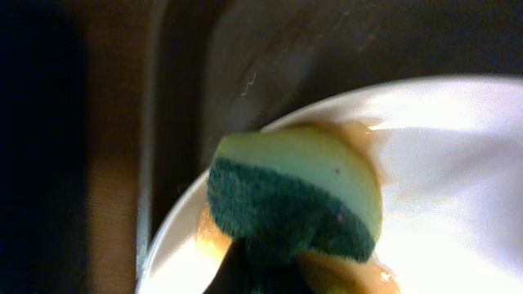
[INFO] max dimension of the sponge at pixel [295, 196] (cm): 5.6
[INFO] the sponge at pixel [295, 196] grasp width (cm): 3.7
